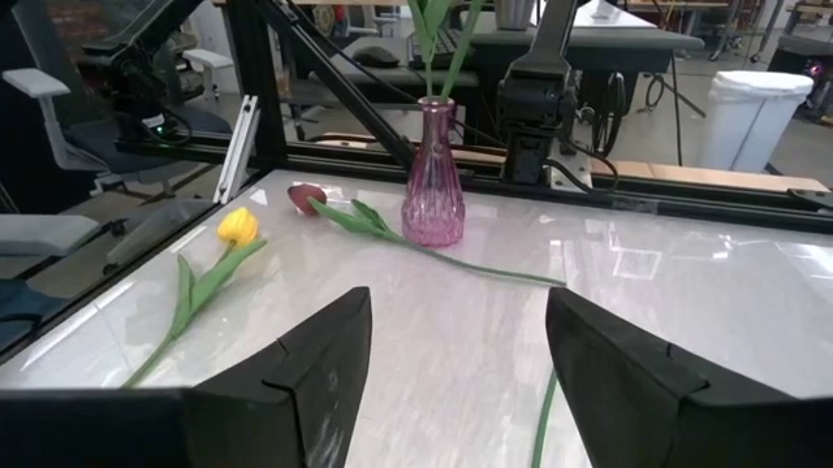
1. Which side of the pink vase, right or left in the camera view, faces away from the yellow tulip located at (238, 226)?
right
2. To move the view from the yellow tulip located at (238, 226) over to the pink vase, should the frame pan right or left?
right
